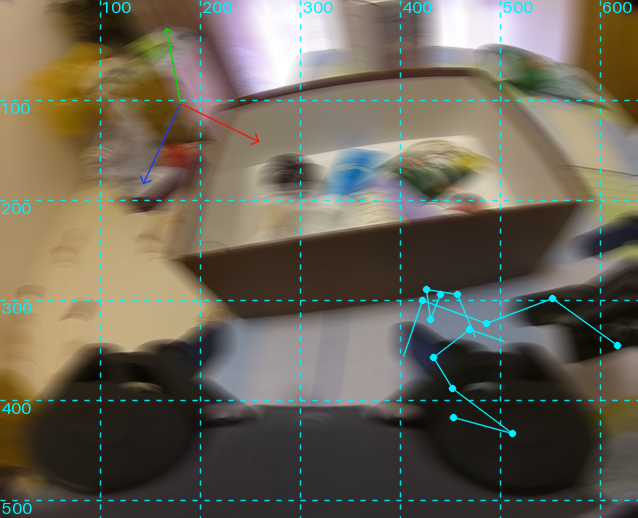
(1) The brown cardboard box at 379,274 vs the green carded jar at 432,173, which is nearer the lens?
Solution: brown cardboard box
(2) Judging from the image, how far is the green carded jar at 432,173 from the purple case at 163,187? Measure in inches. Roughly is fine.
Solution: 34
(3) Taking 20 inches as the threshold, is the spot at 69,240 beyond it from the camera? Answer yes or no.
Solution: yes
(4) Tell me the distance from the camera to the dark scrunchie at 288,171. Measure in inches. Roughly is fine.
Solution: 15
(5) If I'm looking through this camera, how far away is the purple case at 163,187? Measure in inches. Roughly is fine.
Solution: 35
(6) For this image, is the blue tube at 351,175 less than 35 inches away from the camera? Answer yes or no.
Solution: yes
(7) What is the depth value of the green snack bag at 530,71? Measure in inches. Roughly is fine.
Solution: 15
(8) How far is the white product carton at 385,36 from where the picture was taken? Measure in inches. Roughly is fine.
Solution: 16
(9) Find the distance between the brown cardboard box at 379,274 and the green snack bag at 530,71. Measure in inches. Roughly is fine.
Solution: 22
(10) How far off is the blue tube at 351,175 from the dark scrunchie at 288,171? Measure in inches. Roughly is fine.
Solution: 3
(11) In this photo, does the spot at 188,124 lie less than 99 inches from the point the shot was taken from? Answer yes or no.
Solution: yes
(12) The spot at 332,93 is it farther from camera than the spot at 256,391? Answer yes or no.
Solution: yes
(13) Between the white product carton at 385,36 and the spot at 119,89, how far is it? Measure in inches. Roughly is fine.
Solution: 40
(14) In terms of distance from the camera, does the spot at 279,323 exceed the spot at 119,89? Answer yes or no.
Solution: no
